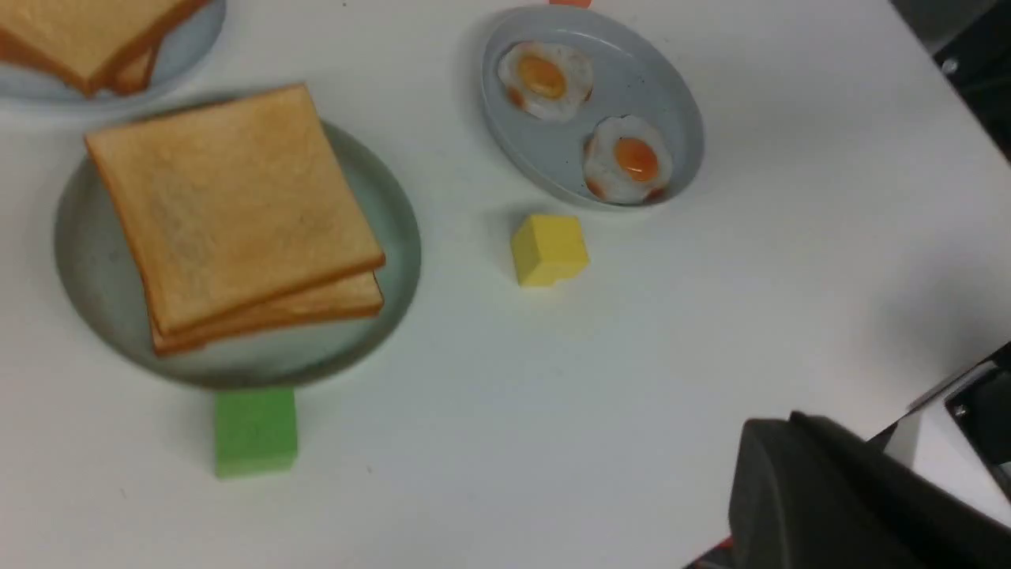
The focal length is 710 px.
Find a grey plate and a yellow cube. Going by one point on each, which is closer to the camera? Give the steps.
Grey plate: pixel (640, 88), depth ≈ 58.3 cm
Yellow cube: pixel (549, 247), depth ≈ 43.6 cm
Depths: 43.6 < 58.3
Answer: yellow cube
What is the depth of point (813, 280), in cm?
56.5
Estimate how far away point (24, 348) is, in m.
0.34
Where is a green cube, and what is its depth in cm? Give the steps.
Position in the image: (254, 413)
Opposite edges: (253, 391), (257, 473)
Span in pixels = sqrt((257 - 253)^2 + (473 - 391)^2) = 82 px
Physical span ≈ 3.8 cm
Depth = focal length * physical span / span in pixels = 710 * 3.8 / 82 = 32.9 cm
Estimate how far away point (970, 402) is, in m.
0.55
